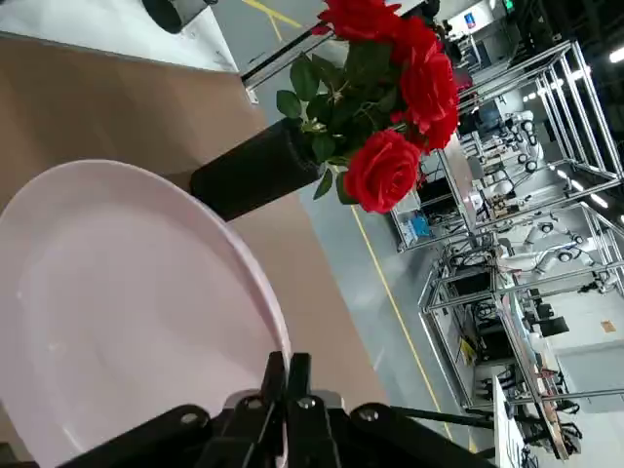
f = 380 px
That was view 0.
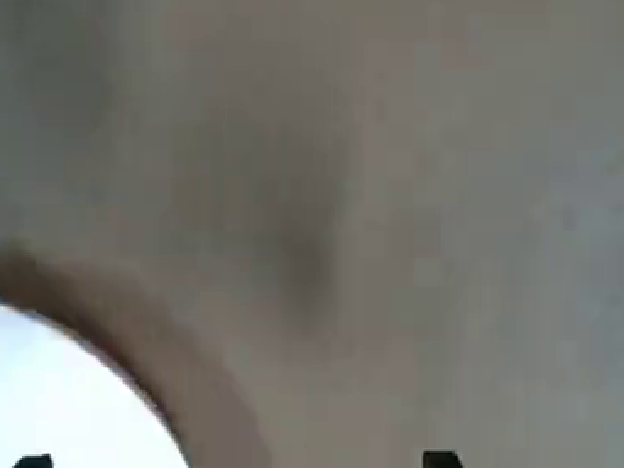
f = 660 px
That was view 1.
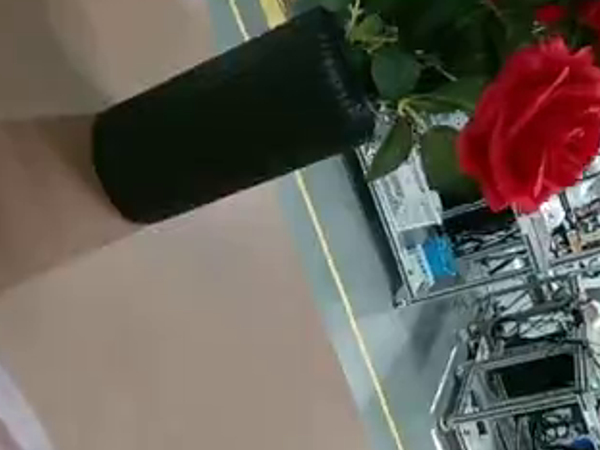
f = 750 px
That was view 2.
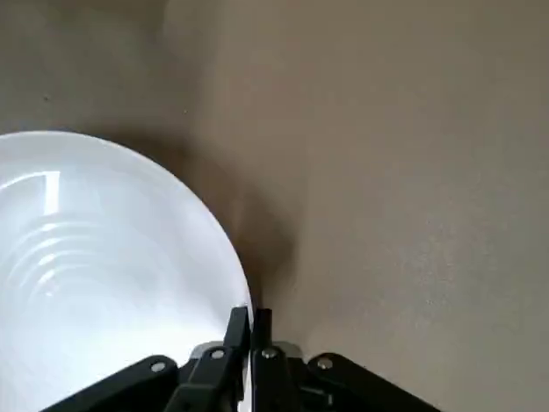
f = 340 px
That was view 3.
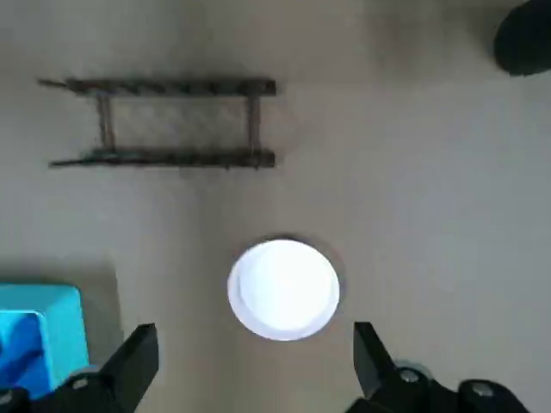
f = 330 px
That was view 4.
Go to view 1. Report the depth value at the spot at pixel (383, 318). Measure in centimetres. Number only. 21.2
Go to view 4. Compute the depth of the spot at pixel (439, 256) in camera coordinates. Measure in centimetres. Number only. 55.2
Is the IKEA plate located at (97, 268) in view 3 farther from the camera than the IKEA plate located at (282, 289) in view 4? nope
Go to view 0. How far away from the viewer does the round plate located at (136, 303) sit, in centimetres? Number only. 18.4
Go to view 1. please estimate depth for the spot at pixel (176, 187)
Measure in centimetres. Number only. 20.4
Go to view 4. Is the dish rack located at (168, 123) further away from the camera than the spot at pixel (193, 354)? nope
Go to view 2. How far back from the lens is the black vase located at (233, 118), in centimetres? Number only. 49.7
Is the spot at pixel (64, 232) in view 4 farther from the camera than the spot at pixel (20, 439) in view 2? yep
